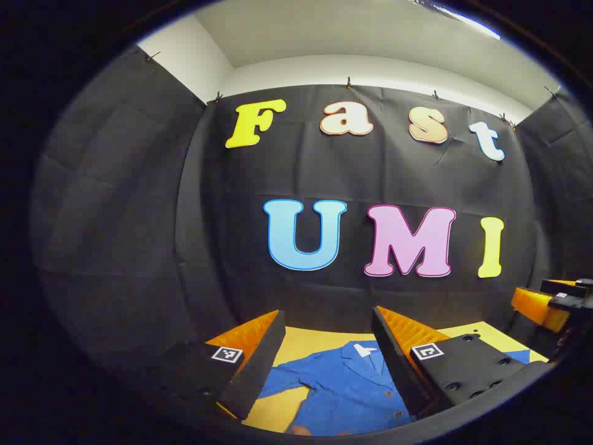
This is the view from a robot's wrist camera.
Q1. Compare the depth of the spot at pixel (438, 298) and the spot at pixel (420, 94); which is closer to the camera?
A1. The nearer one is the spot at pixel (438, 298).

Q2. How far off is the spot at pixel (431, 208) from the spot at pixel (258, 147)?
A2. Straight line: 33.0 cm.

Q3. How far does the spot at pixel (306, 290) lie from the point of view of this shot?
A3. The camera is 30.1 cm from the spot at pixel (306, 290).

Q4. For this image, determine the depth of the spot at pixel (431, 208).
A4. Looks like 27.5 cm.

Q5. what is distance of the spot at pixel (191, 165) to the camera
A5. It's about 34.9 cm away.

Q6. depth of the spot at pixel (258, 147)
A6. Approximately 33.6 cm.

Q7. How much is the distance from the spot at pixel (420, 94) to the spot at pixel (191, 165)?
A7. 55.0 cm or so.

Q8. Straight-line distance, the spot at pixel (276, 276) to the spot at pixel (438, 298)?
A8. It comes to 29.1 cm.

